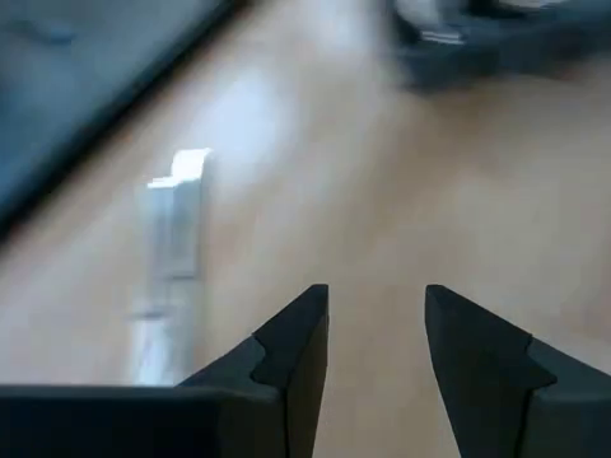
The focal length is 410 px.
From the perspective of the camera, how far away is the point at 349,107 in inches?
12.42

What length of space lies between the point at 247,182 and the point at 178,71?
163 millimetres

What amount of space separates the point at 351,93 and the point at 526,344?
0.284m

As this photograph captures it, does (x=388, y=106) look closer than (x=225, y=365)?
No

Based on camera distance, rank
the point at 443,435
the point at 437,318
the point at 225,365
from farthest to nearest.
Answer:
the point at 443,435 → the point at 437,318 → the point at 225,365

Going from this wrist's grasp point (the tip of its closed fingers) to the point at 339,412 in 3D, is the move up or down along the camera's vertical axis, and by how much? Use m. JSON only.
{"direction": "down", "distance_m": 0.073}

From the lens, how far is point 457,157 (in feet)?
0.868

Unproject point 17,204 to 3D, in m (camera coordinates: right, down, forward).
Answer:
(-0.226, -0.019, 0.341)

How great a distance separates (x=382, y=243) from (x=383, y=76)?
150 millimetres

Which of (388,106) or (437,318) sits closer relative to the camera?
(437,318)

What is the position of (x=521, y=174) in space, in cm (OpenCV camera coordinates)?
(13.4, -3.4, 24.5)

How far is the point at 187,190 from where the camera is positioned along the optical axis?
1.035ft

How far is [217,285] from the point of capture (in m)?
0.267

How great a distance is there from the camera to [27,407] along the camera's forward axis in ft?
0.120

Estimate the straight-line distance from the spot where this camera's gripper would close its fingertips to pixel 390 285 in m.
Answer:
0.129

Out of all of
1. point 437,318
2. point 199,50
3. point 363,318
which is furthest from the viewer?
point 199,50

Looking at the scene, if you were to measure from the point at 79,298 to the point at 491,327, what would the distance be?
29.0 cm

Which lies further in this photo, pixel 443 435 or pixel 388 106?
pixel 388 106

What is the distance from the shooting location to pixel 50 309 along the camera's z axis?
29.6 centimetres

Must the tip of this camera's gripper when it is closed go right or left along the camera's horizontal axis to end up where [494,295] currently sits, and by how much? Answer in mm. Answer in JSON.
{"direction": "right", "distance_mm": 82}

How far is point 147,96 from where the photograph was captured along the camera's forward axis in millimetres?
380

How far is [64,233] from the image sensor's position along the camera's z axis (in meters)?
0.332

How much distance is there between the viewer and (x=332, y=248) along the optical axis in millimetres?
257

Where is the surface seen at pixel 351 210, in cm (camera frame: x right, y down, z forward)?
(3.1, -1.2, 26.7)

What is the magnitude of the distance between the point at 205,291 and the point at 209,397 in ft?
0.782

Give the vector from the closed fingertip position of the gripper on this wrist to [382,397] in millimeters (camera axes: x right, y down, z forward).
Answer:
(20, 65, 96)

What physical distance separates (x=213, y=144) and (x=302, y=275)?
0.477ft
